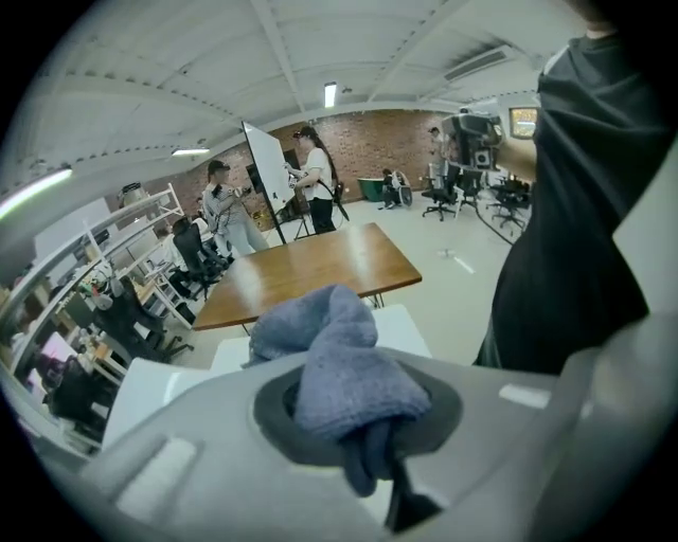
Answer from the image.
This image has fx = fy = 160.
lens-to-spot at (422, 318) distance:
1155 mm
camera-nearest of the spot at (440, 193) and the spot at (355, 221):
the spot at (440, 193)
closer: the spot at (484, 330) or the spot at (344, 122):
the spot at (484, 330)
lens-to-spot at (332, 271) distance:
662 mm
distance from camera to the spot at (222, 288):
727 mm
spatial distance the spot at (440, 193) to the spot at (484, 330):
2224 mm
